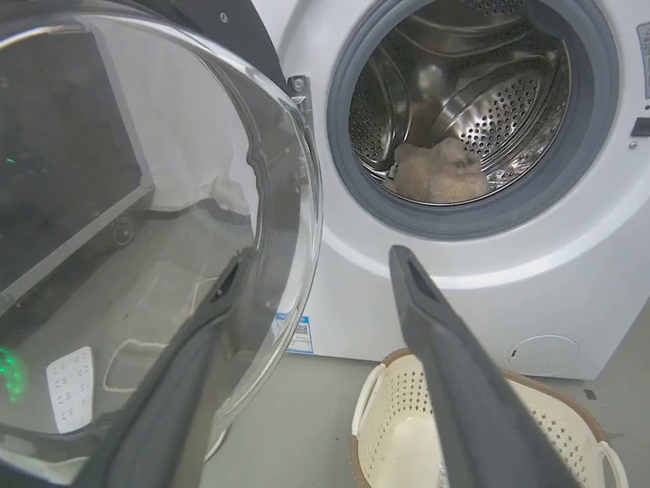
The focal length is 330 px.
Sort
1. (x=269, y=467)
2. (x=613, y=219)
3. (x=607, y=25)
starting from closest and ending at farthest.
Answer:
(x=607, y=25) → (x=613, y=219) → (x=269, y=467)

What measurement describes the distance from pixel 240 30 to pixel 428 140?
594 mm

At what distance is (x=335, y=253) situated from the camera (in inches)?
20.77

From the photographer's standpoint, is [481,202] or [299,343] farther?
[299,343]

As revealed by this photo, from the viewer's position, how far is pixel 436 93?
72.6cm

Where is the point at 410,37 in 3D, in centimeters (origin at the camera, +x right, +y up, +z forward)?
(17.5, 42.4, 66.1)

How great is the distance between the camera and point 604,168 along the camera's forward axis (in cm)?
40.0

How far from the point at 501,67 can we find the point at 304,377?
0.757 metres

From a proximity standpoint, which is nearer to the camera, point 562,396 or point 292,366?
point 562,396

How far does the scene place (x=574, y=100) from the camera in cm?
38.8

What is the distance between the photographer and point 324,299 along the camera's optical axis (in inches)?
23.21

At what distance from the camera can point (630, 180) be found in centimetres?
40.1

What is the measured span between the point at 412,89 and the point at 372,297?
0.483m

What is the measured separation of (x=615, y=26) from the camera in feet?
1.049

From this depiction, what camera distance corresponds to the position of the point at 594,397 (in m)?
0.595

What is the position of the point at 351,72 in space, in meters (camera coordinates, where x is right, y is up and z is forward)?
(0.032, 0.206, 0.391)

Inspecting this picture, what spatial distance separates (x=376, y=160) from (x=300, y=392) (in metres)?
0.552

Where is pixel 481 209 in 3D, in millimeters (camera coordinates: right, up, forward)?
(234, 52, 493)

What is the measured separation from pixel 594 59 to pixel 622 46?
30 mm

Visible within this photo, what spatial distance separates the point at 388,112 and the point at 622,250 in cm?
52.4

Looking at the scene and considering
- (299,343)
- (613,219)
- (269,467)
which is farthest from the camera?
(299,343)

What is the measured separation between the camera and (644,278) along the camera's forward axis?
45.3 centimetres

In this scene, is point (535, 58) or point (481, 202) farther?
point (535, 58)
